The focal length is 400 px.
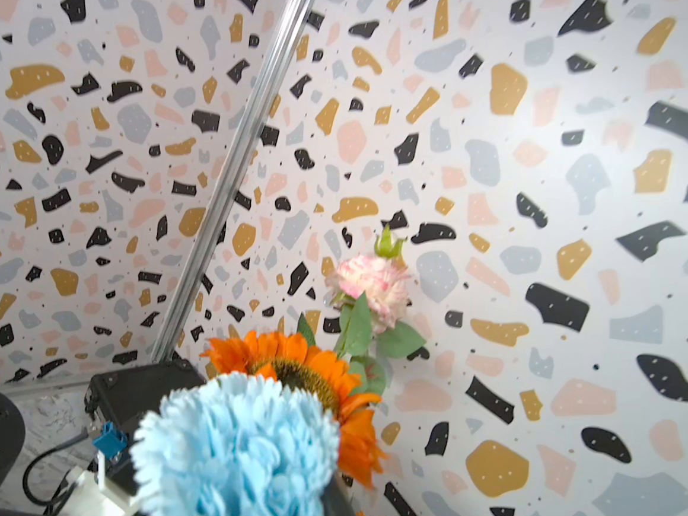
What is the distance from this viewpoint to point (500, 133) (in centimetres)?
53.4

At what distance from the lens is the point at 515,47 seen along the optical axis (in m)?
0.53

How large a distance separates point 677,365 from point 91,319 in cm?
81.2

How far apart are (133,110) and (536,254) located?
1.906 ft

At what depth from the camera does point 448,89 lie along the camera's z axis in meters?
0.57

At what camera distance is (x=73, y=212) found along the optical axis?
22.32 inches

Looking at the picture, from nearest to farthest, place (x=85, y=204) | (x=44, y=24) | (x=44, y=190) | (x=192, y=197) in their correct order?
1. (x=44, y=24)
2. (x=44, y=190)
3. (x=85, y=204)
4. (x=192, y=197)

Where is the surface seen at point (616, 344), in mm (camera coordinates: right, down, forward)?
(260, 80, 471)

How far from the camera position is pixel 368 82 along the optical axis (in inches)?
24.62

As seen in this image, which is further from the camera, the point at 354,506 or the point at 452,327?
the point at 354,506

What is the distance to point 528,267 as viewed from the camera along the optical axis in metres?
0.51

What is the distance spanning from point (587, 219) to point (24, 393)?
0.82 m

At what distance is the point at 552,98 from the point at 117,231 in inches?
25.69

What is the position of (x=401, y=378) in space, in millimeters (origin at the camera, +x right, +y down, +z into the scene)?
(71, 152, 578)

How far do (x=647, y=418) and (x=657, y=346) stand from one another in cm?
6.5

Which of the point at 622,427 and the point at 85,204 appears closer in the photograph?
the point at 622,427

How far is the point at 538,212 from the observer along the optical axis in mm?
510

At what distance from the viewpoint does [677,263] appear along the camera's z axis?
452 millimetres

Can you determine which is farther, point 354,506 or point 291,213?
point 291,213

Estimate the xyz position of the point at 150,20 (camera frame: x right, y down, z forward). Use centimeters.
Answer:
(-28.3, -32.6, 53.0)

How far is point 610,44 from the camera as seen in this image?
1.597ft

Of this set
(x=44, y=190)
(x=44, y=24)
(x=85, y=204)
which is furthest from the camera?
(x=85, y=204)

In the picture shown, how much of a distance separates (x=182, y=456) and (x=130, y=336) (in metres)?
0.81
